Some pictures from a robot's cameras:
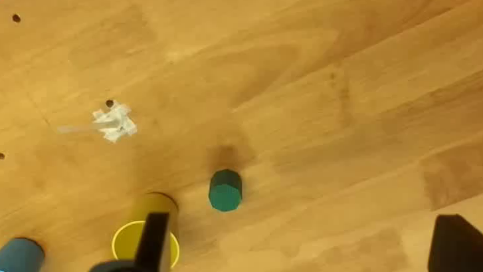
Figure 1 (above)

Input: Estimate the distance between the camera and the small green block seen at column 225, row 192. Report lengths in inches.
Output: 22.0
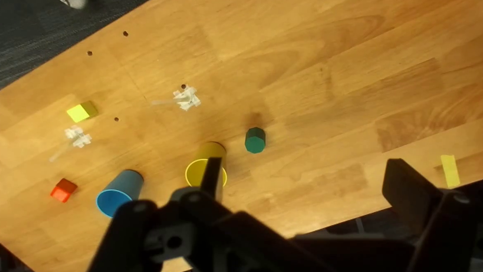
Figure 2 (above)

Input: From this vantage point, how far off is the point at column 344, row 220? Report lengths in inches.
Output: 27.5
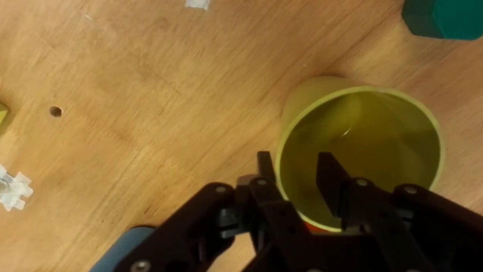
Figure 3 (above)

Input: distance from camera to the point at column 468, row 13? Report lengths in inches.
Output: 5.6
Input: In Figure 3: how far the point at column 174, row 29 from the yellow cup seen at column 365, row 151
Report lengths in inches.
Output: 6.0
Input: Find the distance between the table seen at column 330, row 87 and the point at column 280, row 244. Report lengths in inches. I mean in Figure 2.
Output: 19.7
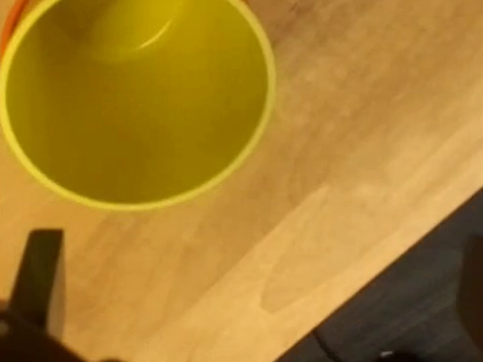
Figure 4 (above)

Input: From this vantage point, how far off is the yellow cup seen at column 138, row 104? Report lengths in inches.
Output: 10.2
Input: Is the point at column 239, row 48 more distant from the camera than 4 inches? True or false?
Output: True
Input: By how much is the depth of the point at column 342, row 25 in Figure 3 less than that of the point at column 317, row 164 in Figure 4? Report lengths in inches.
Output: 7.0
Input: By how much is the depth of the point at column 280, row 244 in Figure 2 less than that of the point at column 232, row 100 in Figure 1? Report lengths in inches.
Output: 18.7
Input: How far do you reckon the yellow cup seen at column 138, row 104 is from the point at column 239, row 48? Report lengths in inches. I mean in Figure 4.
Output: 2.0
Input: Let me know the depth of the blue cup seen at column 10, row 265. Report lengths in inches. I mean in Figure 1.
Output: 22.4
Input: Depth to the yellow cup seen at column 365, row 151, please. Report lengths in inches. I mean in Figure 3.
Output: 7.2
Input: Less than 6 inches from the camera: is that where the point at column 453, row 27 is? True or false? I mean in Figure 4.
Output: False
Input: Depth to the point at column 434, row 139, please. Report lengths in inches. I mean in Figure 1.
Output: 22.8
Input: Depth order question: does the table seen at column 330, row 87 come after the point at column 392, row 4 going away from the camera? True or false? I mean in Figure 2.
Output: True
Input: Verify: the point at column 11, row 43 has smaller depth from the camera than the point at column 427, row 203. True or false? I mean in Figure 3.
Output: False
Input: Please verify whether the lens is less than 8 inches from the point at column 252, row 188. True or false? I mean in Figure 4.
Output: False
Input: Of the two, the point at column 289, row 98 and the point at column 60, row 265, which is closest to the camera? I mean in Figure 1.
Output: point at column 289, row 98
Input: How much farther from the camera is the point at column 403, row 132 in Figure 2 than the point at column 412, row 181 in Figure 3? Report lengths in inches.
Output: 17.2
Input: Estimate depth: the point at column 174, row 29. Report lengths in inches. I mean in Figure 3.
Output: 7.6
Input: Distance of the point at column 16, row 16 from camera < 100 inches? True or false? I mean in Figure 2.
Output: True
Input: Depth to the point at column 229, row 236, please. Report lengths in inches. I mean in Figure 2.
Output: 3.4
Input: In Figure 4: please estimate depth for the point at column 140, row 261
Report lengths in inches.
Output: 14.9
